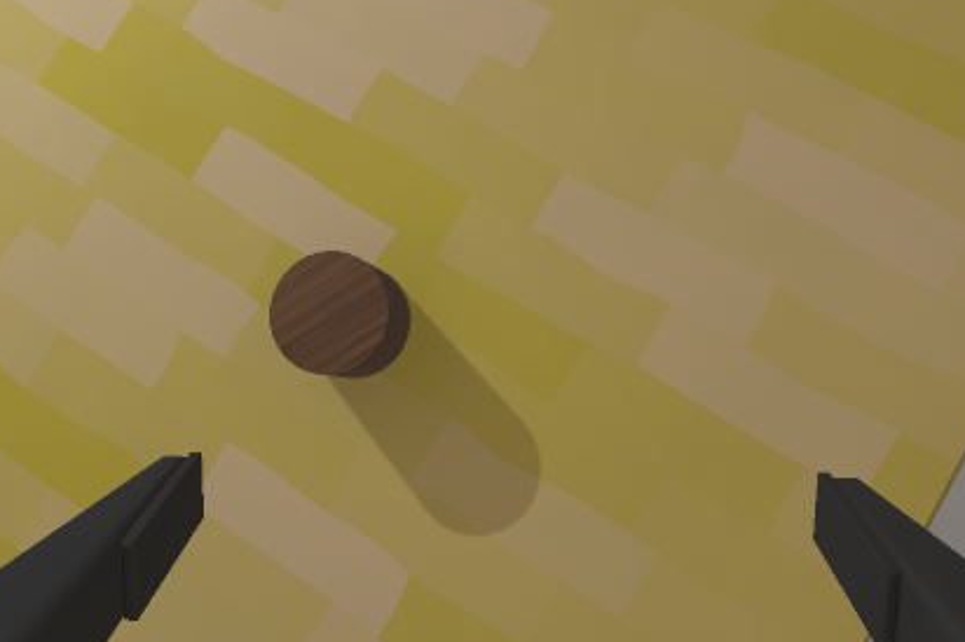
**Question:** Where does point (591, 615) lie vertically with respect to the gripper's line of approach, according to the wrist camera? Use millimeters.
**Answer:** Down: 126 millimetres.

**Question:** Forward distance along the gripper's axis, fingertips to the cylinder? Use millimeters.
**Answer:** 189 millimetres.

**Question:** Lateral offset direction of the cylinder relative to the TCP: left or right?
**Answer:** Left.

